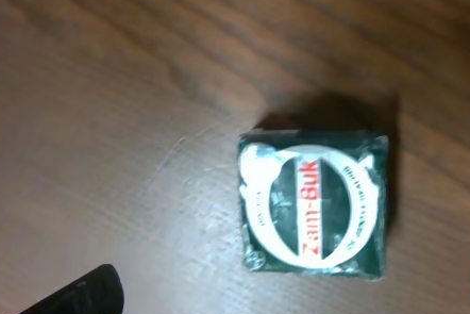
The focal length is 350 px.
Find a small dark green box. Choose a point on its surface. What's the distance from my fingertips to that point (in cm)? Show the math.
Where the fingertips would meet: pixel (287, 287), depth: about 9.5 cm
Small dark green box: pixel (311, 172), depth: about 14.4 cm
Forward = object depth - fingertip depth = 14.4 - 9.5 = 4.9 cm
Right of the fingertips: about 1.0 cm
Down from the fingertips: about -3.0 cm
Total distance = sqrt(forward^2 + right^2 + down^2) = sqrt(4.9^2 + 1.0^2 + (-3.0)^2) = 5.8 cm
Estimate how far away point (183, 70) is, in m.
0.169
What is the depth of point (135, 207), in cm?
18.9
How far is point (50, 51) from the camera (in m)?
0.177
